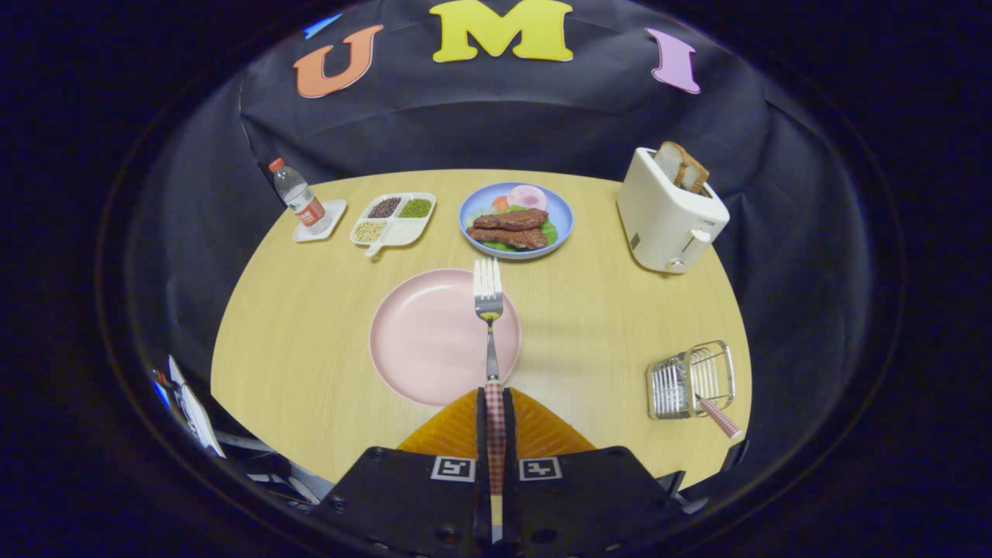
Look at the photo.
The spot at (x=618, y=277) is 0 centimetres above the table.
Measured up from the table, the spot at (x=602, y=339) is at 0 centimetres.
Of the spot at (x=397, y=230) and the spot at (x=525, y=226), the spot at (x=397, y=230) is lower.
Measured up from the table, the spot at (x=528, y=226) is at 4 centimetres.
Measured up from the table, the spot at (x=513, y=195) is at 2 centimetres.
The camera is 33 centimetres above the table.
